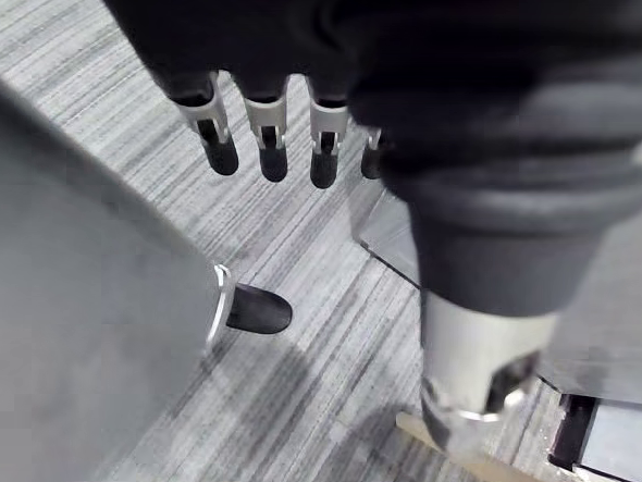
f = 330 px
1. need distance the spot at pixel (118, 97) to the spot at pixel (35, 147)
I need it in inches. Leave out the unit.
23.5
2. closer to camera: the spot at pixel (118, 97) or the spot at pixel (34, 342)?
spot at pixel (34, 342)
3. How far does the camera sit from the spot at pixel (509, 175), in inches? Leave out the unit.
1.6
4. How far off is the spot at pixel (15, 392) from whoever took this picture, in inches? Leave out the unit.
4.3
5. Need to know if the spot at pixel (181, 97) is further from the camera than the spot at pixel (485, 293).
Yes
